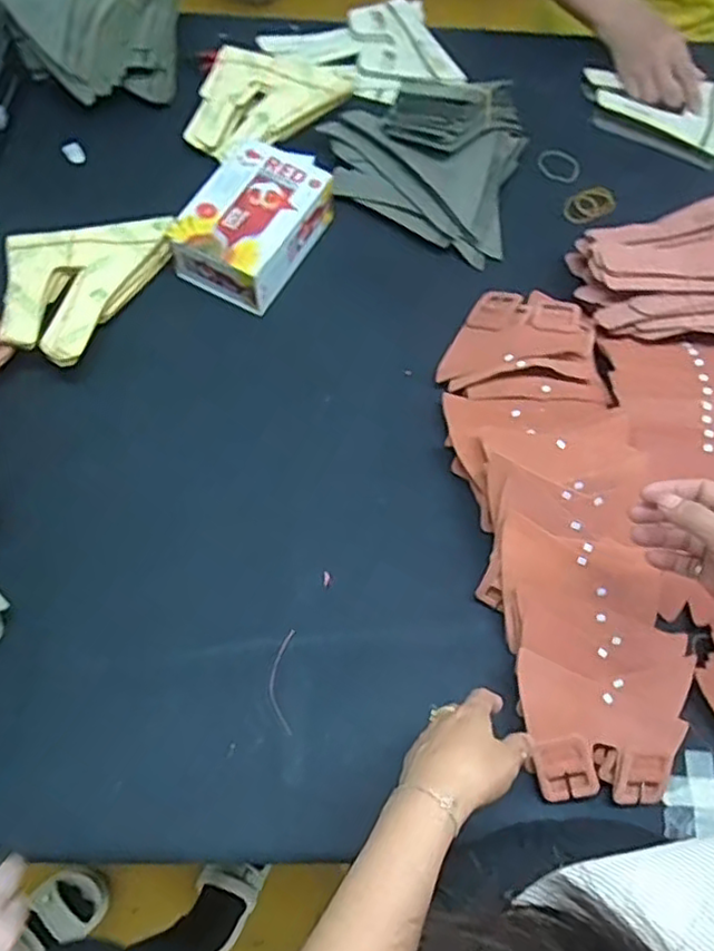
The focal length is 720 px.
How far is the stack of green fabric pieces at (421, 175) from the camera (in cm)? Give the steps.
Edge pixels: (317, 130), (523, 131)
True span ≈ 23.2 cm
Apparent span = √((523 − 317)² + (131 − 130)²) = 206 px
Depth = focal length × true span ÷ apparent span = 720 × 23.2 ÷ 206 = 81.1 cm
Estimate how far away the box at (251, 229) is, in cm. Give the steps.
Edge pixels: (308, 155), (207, 292)
True span ≈ 18.3 cm
Apparent span = √((308 − 207)² + (292 − 155)²) = 170 px
Depth = focal length × true span ÷ apparent span = 720 × 18.3 ÷ 170 = 77.5 cm
